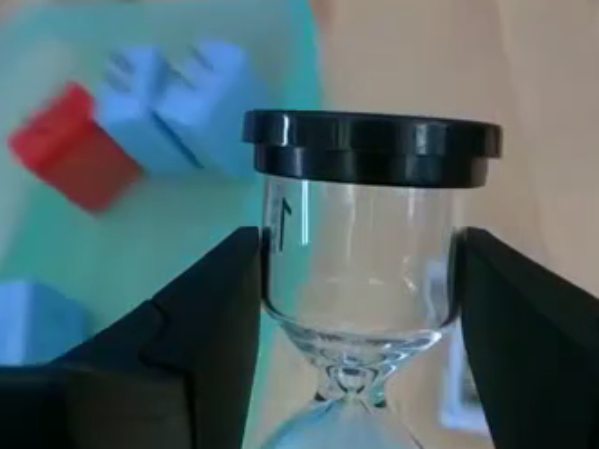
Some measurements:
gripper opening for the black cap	0.011 meters
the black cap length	0.041 meters
